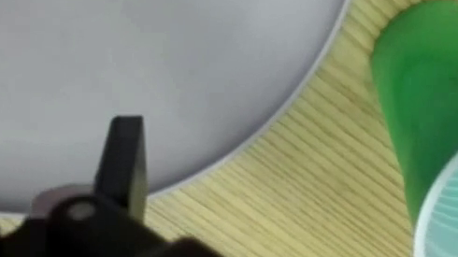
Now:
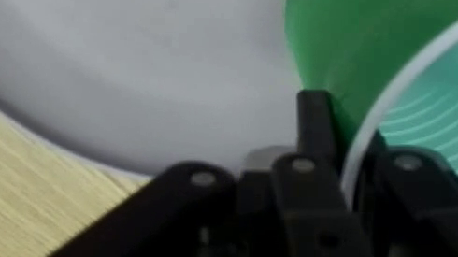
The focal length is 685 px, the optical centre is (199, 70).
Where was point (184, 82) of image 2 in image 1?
[26, 121]
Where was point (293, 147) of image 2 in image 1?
on the gripper
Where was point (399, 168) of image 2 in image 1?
on the gripper
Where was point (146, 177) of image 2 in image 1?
[3, 210]
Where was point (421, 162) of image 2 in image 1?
on the gripper
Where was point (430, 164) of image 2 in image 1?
on the gripper
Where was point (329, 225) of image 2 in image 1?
on the gripper
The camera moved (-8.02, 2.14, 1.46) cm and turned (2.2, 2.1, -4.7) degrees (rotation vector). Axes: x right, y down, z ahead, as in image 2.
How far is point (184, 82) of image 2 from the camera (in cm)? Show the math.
In image 1: (26, 121)
Lens distortion: small
Without the rotation = (26, 121) rotated by (-2.2, -2.1, 4.7) degrees = (-6, 133)
Parallax in x = -6 - 184 = -190 px
Pixels from centre = -6 - 199 = -205 px
Depth = (focal length * move right - pixels from centre * move ahead) / parallax = (685 * (-8.02) - (-205) * 1.46) / (-190) = (-5493.7 - (-299.3)) / (-190) = -5194.4 / (-190) = 27.3 cm
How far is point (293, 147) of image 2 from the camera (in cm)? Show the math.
In image 1: it moves with the camera, so can't triangulate
Depth ≈ 14.6 cm
